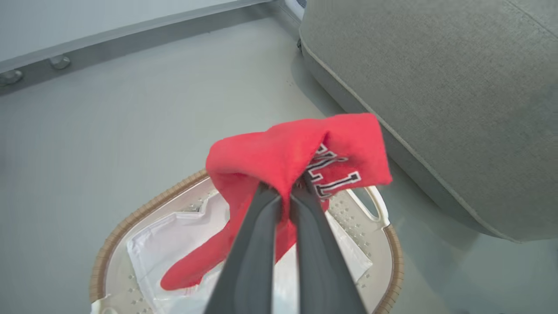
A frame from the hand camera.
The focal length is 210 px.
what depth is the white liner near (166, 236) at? 246 mm, roughly.
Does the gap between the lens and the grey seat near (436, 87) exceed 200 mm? yes
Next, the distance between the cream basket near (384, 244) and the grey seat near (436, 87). My estimate is 216 mm.
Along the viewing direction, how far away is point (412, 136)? Close to 343 mm.
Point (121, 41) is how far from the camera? Its depth is about 503 mm.
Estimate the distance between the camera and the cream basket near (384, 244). 254 mm, roughly.
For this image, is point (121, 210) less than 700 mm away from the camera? yes
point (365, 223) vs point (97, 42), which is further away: It's point (97, 42).
